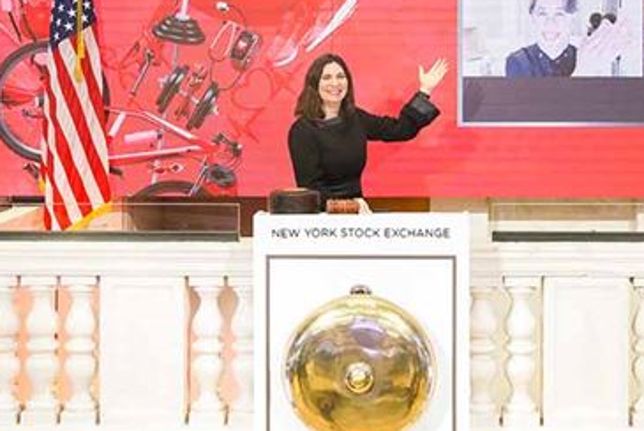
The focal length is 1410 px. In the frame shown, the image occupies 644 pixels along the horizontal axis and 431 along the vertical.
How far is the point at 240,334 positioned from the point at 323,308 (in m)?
1.07

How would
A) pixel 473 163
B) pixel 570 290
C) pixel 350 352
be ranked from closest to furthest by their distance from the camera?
pixel 350 352, pixel 570 290, pixel 473 163

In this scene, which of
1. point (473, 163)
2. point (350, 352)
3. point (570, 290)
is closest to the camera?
point (350, 352)

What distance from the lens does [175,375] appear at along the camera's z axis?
4551mm

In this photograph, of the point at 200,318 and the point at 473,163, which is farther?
the point at 473,163

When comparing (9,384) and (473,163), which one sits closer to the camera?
(9,384)

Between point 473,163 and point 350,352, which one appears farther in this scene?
point 473,163

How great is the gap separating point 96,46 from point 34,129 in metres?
0.60

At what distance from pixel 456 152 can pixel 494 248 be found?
2.91m

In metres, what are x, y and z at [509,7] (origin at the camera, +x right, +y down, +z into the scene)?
(0.97, -1.08, 7.25)

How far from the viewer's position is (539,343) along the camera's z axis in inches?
181

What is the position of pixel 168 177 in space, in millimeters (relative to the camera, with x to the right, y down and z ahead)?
(-803, -199, 7409)

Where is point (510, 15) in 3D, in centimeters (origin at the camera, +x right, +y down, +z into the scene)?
(98, -104, 726)

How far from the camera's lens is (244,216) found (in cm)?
475

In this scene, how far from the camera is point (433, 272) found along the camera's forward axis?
3.61 metres

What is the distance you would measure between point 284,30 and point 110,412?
3.22 m

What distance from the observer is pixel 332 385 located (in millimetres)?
3376

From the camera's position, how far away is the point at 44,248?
4.56 meters

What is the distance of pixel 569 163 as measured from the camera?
7.31 m

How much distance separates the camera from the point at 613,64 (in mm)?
7237

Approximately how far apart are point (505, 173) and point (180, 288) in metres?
3.17

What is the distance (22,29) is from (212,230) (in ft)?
10.6

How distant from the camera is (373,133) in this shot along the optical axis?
672 cm
